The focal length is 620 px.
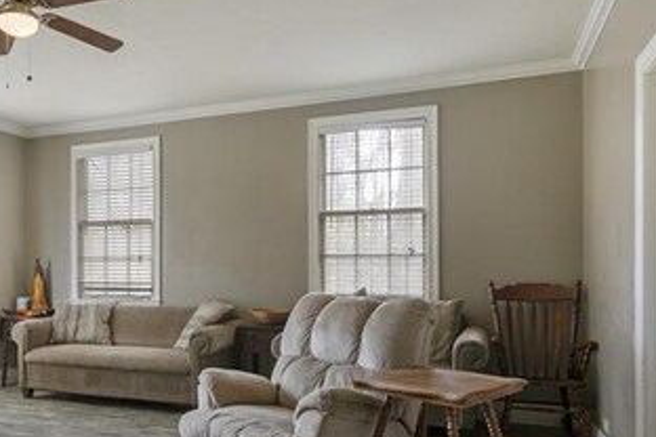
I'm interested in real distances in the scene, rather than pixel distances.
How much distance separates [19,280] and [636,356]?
19.0 ft

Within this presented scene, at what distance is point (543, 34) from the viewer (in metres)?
4.54

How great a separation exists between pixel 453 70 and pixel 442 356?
2221 mm

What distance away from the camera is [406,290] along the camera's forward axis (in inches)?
213

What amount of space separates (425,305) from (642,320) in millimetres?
947

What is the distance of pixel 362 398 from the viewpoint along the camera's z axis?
2767 mm

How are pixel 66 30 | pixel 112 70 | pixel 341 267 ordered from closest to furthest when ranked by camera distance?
pixel 66 30, pixel 112 70, pixel 341 267

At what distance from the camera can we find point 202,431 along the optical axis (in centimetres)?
293

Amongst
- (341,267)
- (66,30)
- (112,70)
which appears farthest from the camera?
(341,267)

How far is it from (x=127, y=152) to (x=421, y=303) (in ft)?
13.6

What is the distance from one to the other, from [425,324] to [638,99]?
144cm

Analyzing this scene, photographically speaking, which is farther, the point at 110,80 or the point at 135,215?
the point at 135,215

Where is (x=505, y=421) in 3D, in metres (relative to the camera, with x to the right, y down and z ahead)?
(1.26, 1.49, 4.73)

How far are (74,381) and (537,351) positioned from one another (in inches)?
151

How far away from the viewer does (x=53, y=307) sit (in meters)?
6.15

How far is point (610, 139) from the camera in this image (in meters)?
3.97

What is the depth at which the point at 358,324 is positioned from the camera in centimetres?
332

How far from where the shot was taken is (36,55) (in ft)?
14.2

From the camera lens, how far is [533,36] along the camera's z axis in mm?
4572

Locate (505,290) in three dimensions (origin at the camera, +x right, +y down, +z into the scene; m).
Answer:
(1.29, 0.57, 4.98)

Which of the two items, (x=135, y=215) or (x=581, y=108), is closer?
(x=581, y=108)

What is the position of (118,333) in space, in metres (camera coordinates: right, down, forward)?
(-2.01, 1.10, 5.69)
